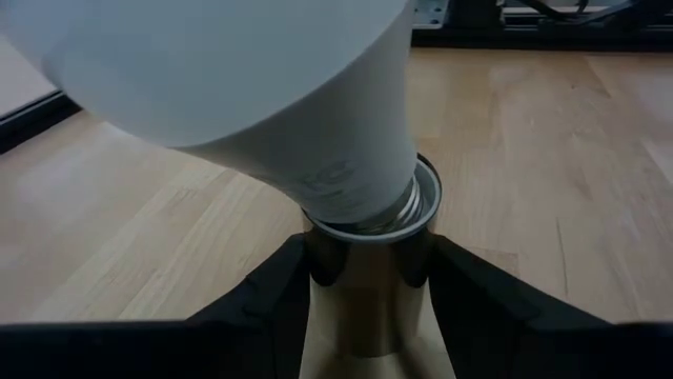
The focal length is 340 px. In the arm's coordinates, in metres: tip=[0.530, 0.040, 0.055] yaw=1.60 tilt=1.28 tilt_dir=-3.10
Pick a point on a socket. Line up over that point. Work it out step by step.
Socket: pixel (370, 262)
Spot straight below the gripper: (369, 345)
Error right in the image ≈ -0.002 m
Error up in the image ≈ -0.019 m (measured in the arm's xy plane; from this camera angle, the point appears above the landing spot)
Image right, in the arm's axes = (cos(yaw), sin(yaw)) = (cos(1.60), sin(1.60)) = (-0.029, 1.000)
Image up, in the arm's axes = (-sin(yaw), cos(yaw)) = (-1.000, -0.029)
Move = error right * image right + error up * image up = -0.002 * (-0.029, 1.000) + (-0.019) * (-1.000, -0.029) = (0.019, -0.001) m
Goal = tip + move = (0.530, 0.040) + (0.019, -0.001) = (0.549, 0.039) m
Length of the move = sqrt(0.019^2 + (-0.001)^2) = 0.019 m
Lined up before moving (within 0.02 m)? 0.019 < 0.02, so yes
